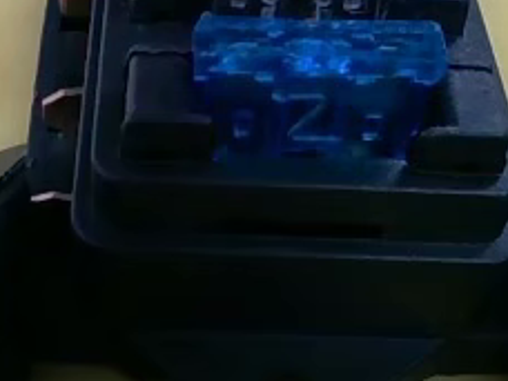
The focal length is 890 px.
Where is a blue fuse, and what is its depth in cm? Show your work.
Pixel: (290, 88)
Opposite edges: (197, 83), (431, 90)
Apparent span = √((431 - 197)² + (90 - 83)²) = 234 px
Physical span ≈ 2.0 cm
Distance from the camera = focal length × physical span / apparent span = 890 × 2.0 / 234 = 7.6 cm
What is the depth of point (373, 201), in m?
0.075
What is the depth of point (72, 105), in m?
0.089
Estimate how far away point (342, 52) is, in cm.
7.6
